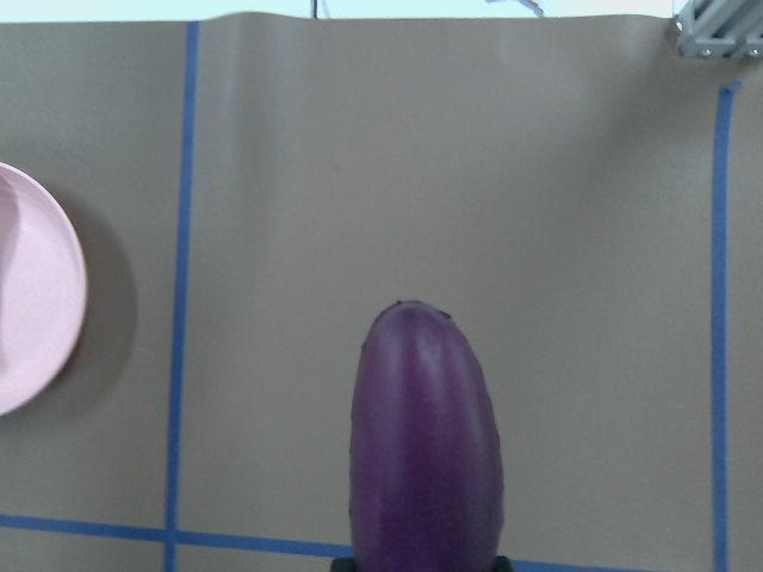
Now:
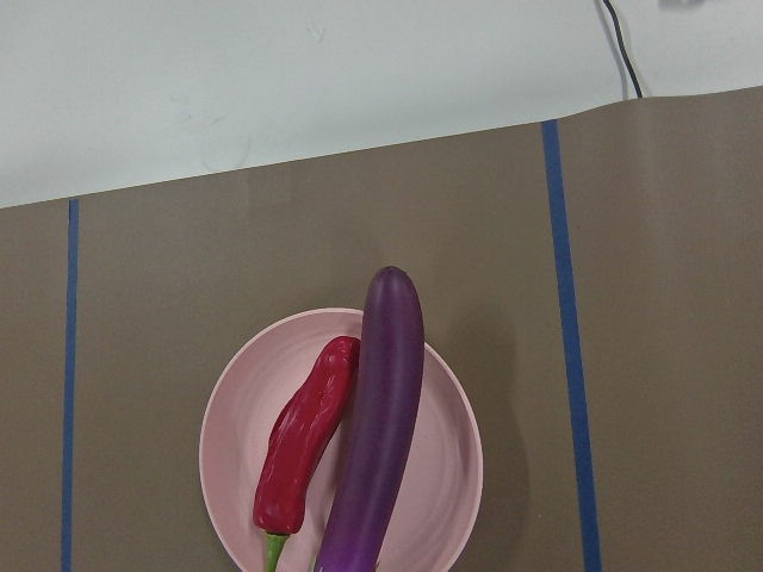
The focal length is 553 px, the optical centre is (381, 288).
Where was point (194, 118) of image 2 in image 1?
out of view
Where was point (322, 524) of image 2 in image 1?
out of view
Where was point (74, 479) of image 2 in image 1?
out of view
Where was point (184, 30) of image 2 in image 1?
out of view
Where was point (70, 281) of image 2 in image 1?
out of view
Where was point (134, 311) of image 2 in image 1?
out of view
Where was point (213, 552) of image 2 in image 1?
out of view
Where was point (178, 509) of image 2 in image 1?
out of view
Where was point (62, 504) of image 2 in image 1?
out of view
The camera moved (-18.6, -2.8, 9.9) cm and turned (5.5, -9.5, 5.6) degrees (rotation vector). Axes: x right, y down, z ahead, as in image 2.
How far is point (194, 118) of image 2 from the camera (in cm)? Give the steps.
Match in image 1: out of view, so can't triangulate
Depth by eye ≈ 57.6 cm
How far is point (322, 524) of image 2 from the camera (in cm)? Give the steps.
Match in image 1: out of view, so can't triangulate
Depth by eye ≈ 38.6 cm
